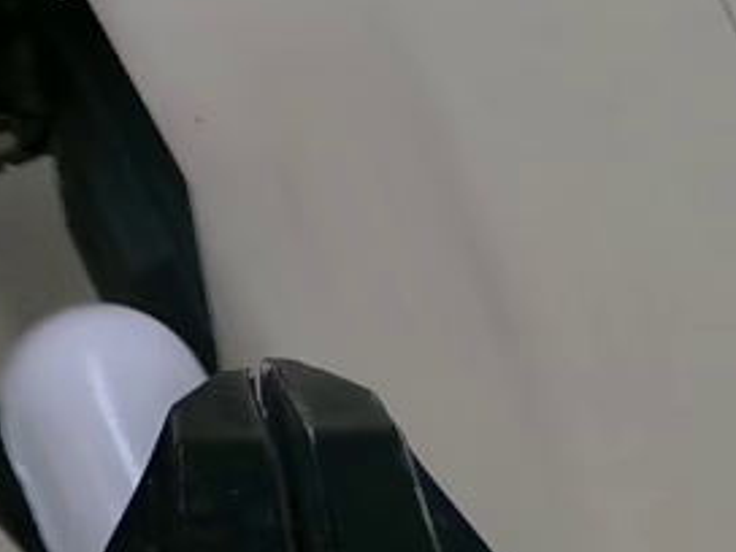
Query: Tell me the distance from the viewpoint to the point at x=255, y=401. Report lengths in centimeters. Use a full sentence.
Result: Measured from the camera, the point at x=255, y=401 is 8.5 cm away.
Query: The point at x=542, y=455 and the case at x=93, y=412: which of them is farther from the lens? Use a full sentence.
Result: Of the pair the point at x=542, y=455 and the case at x=93, y=412, the one farther out is the point at x=542, y=455.
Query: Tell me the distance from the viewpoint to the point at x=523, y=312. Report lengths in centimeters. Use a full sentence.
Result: The depth of the point at x=523, y=312 is 28.0 cm.
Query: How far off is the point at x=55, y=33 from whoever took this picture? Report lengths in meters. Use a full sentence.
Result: The point at x=55, y=33 lies at roughly 0.152 m from the camera.
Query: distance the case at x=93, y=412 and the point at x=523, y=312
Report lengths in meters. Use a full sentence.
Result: A string stretched from the case at x=93, y=412 to the point at x=523, y=312 would measure 0.184 m.
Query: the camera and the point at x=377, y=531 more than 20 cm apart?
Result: no
